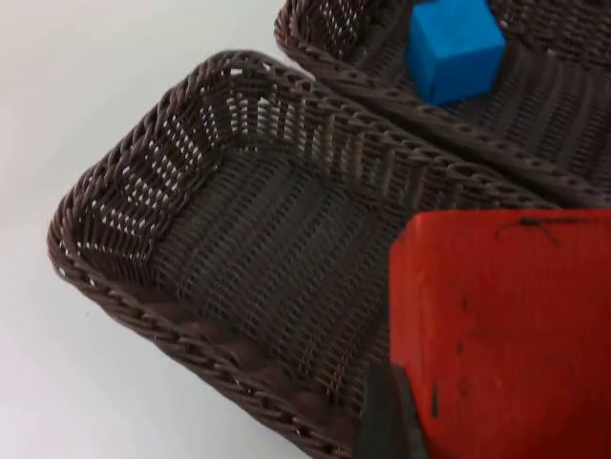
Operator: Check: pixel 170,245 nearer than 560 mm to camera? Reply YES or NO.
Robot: YES
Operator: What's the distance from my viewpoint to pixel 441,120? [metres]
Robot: approximately 0.361 m
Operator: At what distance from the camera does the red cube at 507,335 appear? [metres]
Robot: approximately 0.089 m
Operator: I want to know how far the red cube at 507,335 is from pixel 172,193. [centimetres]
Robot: approximately 32.8 cm
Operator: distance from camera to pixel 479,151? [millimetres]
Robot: approximately 353 mm
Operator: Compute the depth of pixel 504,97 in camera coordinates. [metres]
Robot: approximately 0.437 m
